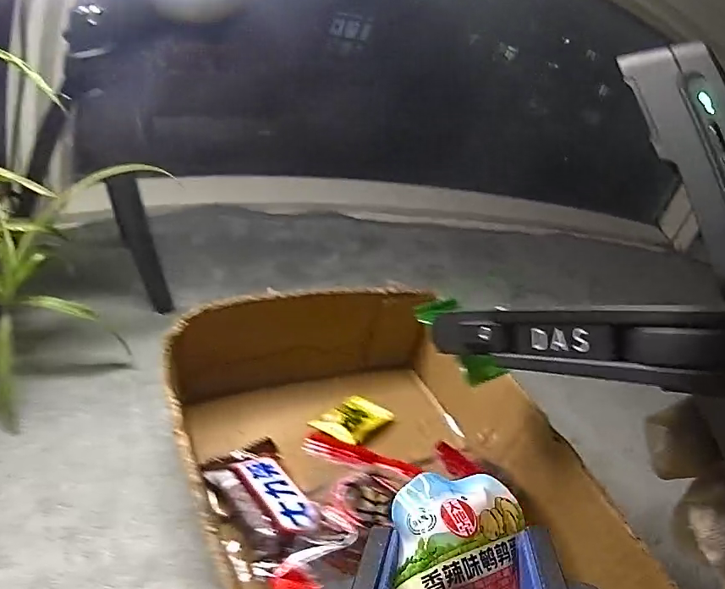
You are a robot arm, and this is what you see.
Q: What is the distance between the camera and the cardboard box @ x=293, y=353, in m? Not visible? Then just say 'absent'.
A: 0.304 m.
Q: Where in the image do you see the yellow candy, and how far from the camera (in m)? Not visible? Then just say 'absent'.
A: x=352, y=418, 0.286 m
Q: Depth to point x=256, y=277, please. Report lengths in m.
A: 0.405 m.
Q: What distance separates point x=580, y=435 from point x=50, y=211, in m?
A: 0.380 m.
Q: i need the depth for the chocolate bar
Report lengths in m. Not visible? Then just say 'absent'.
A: 0.206 m.
